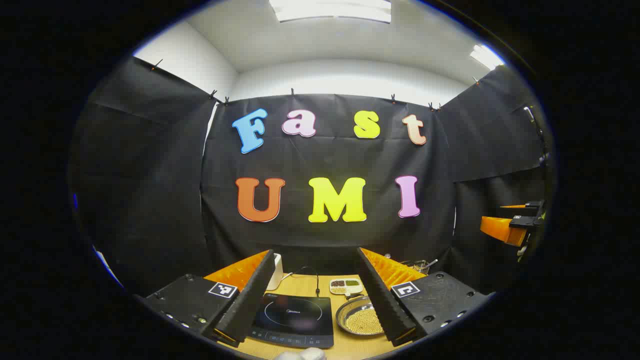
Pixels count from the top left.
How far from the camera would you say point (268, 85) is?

around 130.7 centimetres

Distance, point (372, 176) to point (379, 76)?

around 110.7 centimetres

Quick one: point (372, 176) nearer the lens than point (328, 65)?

yes

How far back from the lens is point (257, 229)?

around 86.1 centimetres

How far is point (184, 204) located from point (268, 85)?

around 144.8 centimetres

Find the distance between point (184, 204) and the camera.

around 71.0 centimetres

